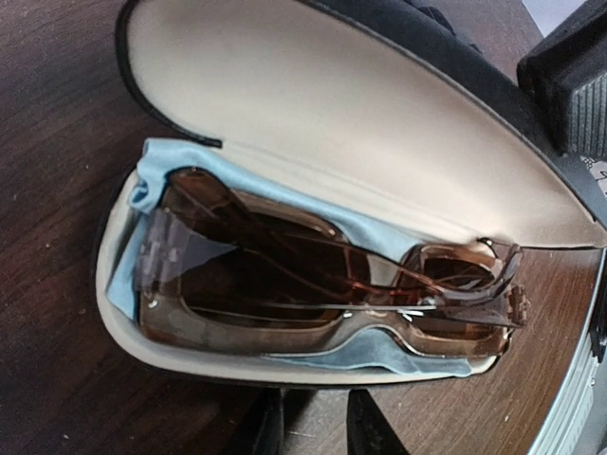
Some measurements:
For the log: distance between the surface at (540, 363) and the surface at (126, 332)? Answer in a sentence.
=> I'd say 9.9 inches.
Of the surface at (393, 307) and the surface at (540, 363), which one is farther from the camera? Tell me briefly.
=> The surface at (540, 363), by depth.
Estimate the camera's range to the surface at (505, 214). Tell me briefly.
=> Roughly 3.4 inches from the viewpoint.
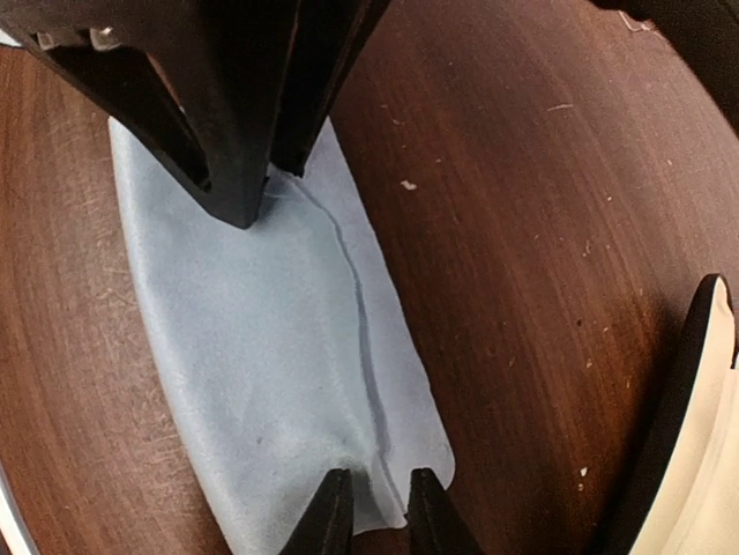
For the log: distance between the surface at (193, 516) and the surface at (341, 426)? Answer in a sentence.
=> I'd say 2.0 inches.
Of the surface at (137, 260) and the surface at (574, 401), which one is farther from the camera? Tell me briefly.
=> The surface at (574, 401), by depth.
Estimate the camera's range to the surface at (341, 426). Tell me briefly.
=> Roughly 4.0 inches from the viewpoint.
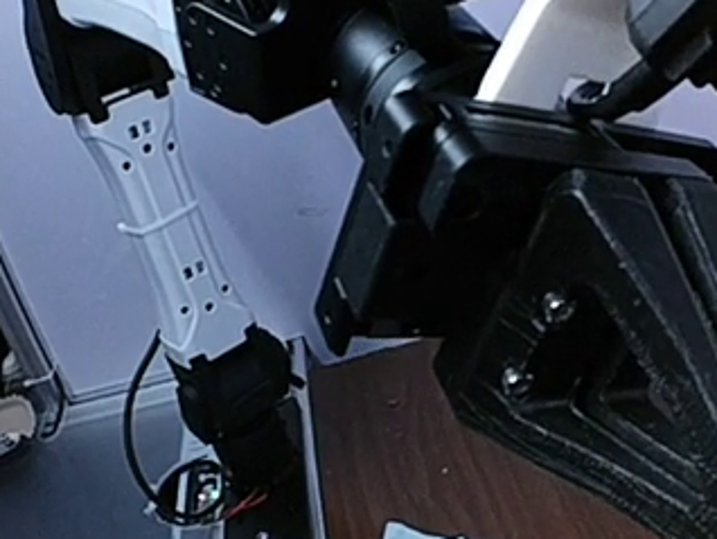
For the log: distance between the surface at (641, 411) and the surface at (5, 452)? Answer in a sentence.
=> I'd say 28.1 inches.
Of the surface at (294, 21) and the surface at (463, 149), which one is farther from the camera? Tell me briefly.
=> The surface at (294, 21), by depth.
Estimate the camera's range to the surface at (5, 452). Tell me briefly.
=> Roughly 27.8 inches from the viewpoint.
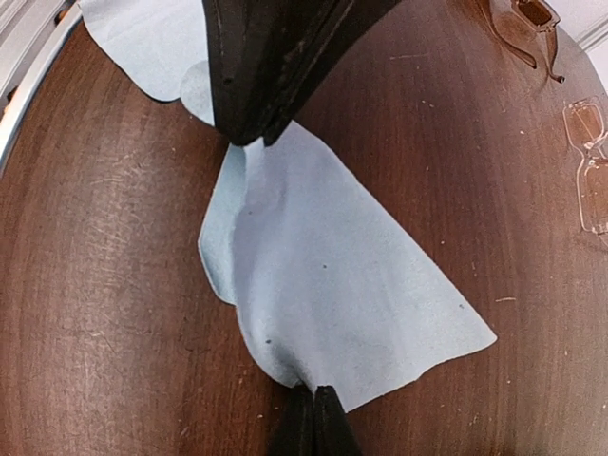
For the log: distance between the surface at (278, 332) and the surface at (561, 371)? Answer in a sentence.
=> I'd say 7.7 inches.
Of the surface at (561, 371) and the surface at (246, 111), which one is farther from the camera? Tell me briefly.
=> The surface at (561, 371), by depth.
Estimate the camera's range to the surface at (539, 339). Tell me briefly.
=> Roughly 5.9 inches from the viewpoint.
